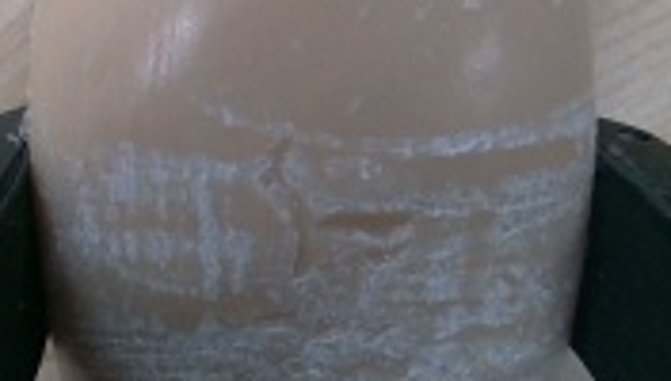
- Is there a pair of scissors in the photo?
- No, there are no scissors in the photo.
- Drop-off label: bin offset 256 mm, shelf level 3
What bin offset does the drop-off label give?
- 256 mm
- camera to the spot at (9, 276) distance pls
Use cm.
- 7.3 centimeters
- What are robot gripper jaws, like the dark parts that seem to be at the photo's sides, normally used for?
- They are used for grasping and holding objects.
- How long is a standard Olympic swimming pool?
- 50 metres
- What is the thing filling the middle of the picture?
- It is a rounded, smooth beige object with cracks and whitish scuff marks.
